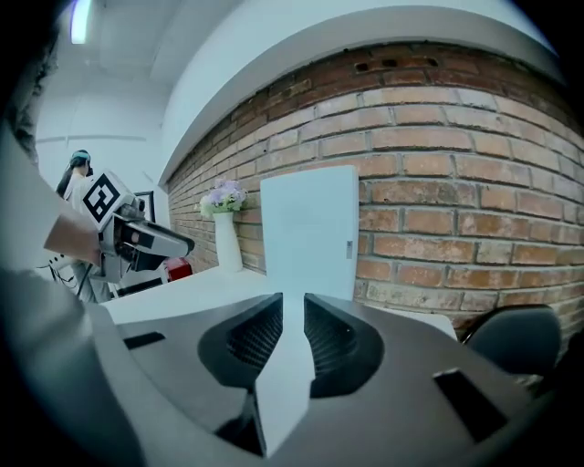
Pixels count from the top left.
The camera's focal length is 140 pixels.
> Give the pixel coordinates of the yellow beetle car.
This photo doesn't show any yellow beetle car.
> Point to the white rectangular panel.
(310, 233)
